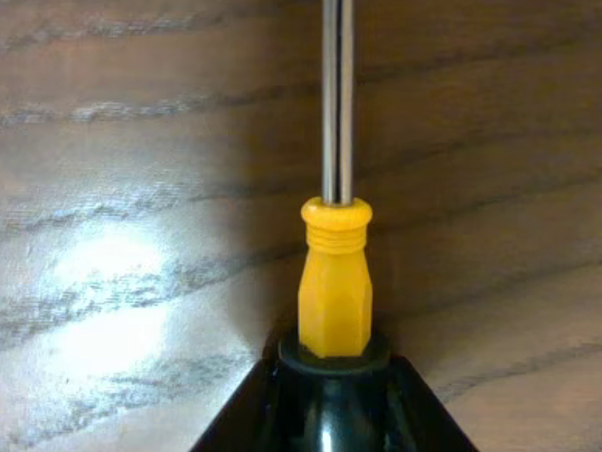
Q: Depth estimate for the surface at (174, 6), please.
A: 73mm.
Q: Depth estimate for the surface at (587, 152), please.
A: 79mm.
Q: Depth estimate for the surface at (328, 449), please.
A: 82mm.
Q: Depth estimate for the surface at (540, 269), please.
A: 88mm.
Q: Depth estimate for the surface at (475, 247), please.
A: 86mm.
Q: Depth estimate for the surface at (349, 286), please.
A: 80mm.
